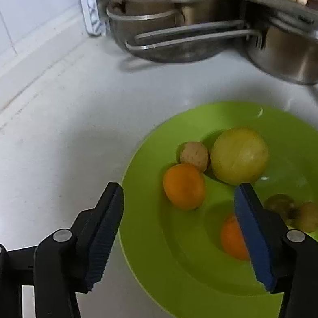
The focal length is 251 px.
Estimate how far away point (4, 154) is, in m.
0.23
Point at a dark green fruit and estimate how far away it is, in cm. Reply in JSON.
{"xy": [280, 204], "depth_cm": 17.6}
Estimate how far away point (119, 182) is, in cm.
22.2
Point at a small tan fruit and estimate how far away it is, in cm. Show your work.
Pixel: (194, 156)
Endpoints: (179, 148), (208, 160)
Size in pixels = √((208 − 179)² + (160 − 148)²) = 31 px
Actual size ≈ 2.7 cm
Distance = focal length × actual size ÷ size in pixels = 251 × 2.7 ÷ 31 = 21.9 cm
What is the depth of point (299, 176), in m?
0.22
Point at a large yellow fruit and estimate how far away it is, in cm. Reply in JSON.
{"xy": [240, 150], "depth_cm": 18.9}
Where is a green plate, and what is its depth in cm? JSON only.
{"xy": [304, 129], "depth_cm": 23.7}
